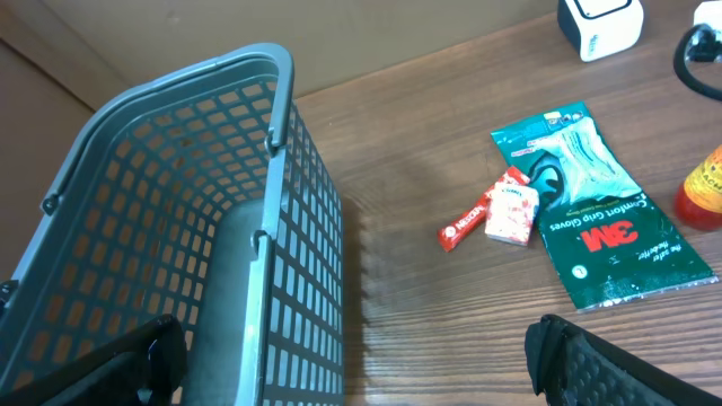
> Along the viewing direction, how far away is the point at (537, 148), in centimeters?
52
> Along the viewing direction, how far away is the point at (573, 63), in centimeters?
60
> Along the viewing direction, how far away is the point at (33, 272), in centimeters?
36
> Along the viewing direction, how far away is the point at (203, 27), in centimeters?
66
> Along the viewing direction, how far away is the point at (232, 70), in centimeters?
43
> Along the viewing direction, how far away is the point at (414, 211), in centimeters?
57
